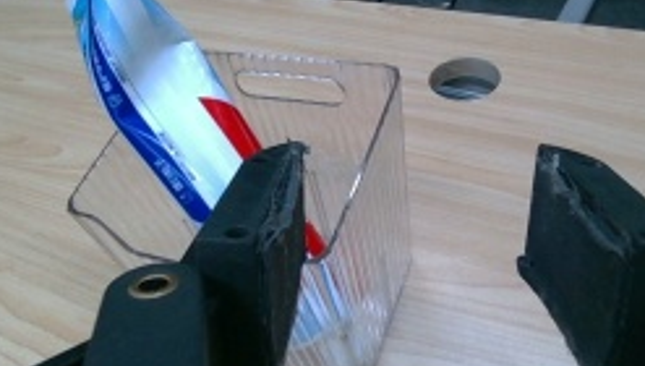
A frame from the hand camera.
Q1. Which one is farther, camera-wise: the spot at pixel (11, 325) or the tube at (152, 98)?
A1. spot at pixel (11, 325)

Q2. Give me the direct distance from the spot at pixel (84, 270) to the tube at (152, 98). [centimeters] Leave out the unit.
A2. 15.4

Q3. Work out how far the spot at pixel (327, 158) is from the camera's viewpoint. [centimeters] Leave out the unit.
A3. 26.9

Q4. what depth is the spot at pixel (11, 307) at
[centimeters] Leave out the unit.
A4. 33.7

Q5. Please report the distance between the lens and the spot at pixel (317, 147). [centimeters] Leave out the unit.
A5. 26.8

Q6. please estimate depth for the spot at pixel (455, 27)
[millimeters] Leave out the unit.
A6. 435

